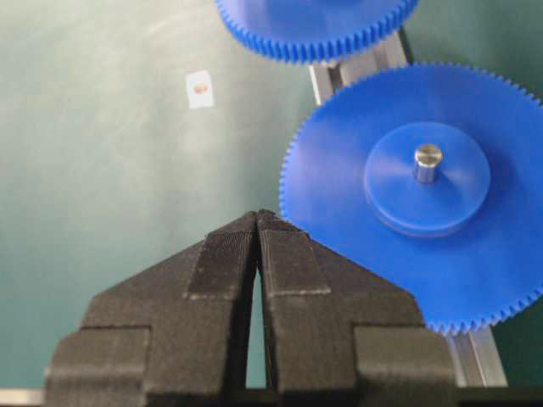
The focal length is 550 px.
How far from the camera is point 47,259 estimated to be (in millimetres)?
364

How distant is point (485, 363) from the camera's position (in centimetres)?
26.0

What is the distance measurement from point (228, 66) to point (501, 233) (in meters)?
0.23

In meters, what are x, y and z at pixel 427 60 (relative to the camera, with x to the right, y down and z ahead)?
(0.107, -0.102, 0.369)

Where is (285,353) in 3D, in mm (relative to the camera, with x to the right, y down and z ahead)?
(3, 20, 78)

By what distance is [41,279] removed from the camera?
0.36m

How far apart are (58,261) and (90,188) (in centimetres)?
5.4

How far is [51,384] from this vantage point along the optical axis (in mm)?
81

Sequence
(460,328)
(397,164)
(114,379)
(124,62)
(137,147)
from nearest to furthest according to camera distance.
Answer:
(114,379), (460,328), (397,164), (137,147), (124,62)

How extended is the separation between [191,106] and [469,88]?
191 millimetres

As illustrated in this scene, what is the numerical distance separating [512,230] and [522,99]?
0.236 ft

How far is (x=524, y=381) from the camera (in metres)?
0.28

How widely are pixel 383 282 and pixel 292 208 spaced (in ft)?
0.63

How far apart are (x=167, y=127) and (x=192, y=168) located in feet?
0.13

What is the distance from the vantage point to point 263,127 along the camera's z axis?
0.37 meters

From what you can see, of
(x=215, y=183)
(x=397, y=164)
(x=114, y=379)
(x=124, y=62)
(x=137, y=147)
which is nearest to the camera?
(x=114, y=379)

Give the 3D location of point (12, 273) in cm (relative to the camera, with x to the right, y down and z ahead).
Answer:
(-16.9, 4.0, 36.5)

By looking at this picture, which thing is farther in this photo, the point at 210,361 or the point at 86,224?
the point at 86,224

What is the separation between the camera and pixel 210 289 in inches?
3.87

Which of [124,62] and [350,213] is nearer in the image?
[350,213]

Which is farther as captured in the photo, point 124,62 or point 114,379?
point 124,62

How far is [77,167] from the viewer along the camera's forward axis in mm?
391

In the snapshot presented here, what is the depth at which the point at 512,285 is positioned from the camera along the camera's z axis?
249mm
